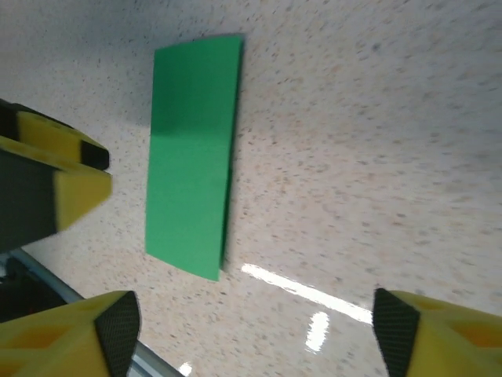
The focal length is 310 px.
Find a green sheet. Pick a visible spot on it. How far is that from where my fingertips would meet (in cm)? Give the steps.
Where the fingertips would meet: pixel (256, 305), depth ~ 9.3 cm
Green sheet: pixel (196, 74), depth ~ 26.4 cm
Forward = object depth - fingertip depth = 26.4 - 9.3 = 17.1 cm
Right of the fingertips ~ -4.9 cm
Down from the fingertips ~ -13.6 cm
Distance = sqrt(forward**2 + right**2 + down**2) = sqrt(17.1**2 + (-4.9)**2 + (-13.6)**2) = 22.4 cm
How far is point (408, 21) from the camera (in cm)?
17.1
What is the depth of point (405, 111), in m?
0.173
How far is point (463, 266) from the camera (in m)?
0.159
